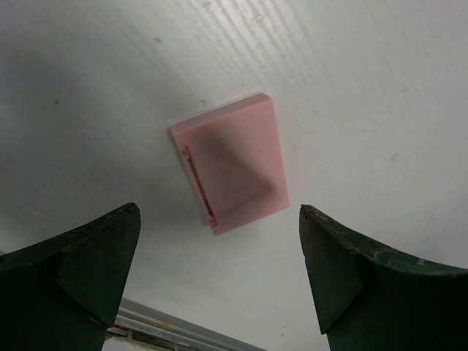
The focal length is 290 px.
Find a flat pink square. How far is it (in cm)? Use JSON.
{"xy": [232, 164], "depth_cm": 15.4}
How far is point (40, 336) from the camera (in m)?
0.075
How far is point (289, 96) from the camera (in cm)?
15.2
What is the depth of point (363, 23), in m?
0.143
